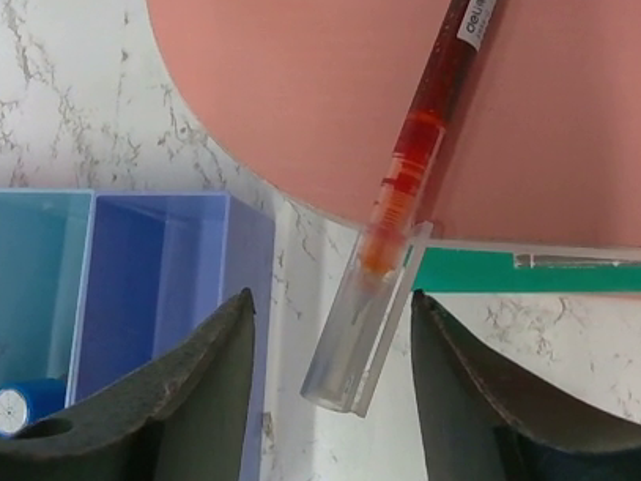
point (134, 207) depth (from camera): 33.3 cm
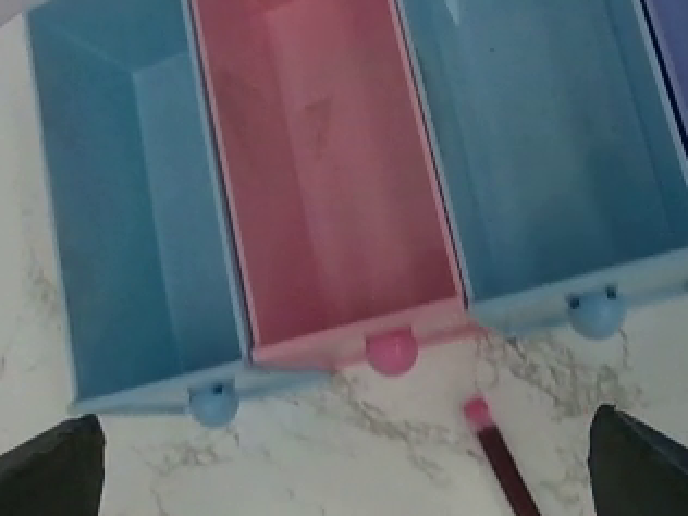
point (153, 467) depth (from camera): 37.5 cm
